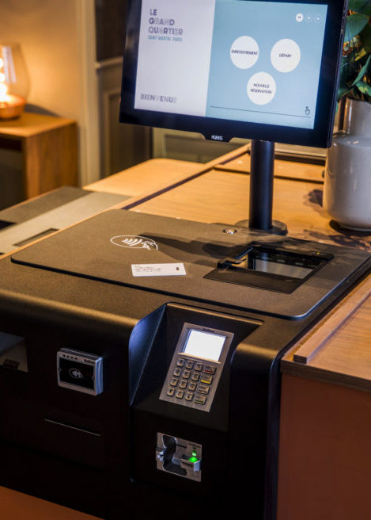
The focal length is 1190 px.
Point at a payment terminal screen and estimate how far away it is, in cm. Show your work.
Position in the image: (204, 345)
Opposite edges: (186, 342), (222, 347)
Apparent size = √((222 - 186)² + (347 - 342)²) = 36 px
Real size ≈ 5.6 cm
Depth = focal length × real size / apparent size = 1190 × 5.6 / 36 = 185.1 cm
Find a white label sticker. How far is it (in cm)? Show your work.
Position in the image: (158, 269)
Opposite edges: (131, 269), (184, 269)
Apparent size = 184 - 131 = 53 px
Real size ≈ 8.8 cm
Depth = focal length × real size / apparent size = 1190 × 8.8 / 53 = 197.6 cm
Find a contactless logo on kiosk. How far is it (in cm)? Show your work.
Position in the image: (134, 242)
Opposite edges: (111, 238), (157, 246)
Apparent size = √((157 - 111)² + (246 - 238)²) = 47 px
Real size ≈ 8.4 cm
Depth = focal length × real size / apparent size = 1190 × 8.4 / 47 = 212.7 cm
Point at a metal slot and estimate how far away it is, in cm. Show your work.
Position in the image: (71, 426)
Opposite edges: (44, 418), (100, 435)
Apparent size = √((100 - 44)² + (435 - 418)²) = 59 px
Real size ≈ 9.4 cm
Depth = focal length × real size / apparent size = 1190 × 9.4 / 59 = 189.6 cm
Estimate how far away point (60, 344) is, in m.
1.868
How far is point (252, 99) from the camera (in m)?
2.042
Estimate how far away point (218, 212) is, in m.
2.368
